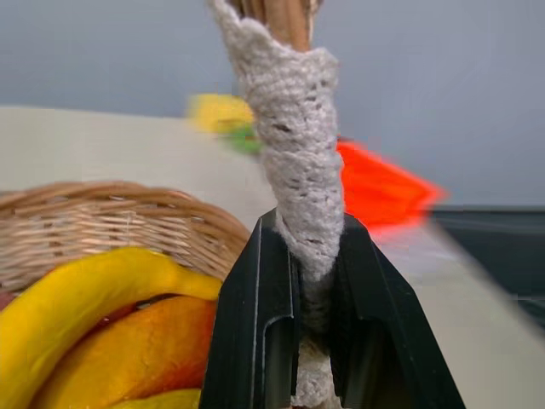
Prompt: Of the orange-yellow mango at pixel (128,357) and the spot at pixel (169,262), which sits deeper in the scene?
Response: the spot at pixel (169,262)

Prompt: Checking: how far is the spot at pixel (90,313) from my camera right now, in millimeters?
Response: approximately 148 millimeters

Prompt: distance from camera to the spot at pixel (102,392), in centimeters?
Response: approximately 13.2 centimeters

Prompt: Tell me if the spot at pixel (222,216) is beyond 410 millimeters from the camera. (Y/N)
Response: N

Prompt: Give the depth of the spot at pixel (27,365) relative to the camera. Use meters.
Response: approximately 0.122 meters

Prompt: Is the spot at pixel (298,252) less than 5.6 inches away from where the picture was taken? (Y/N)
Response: Y

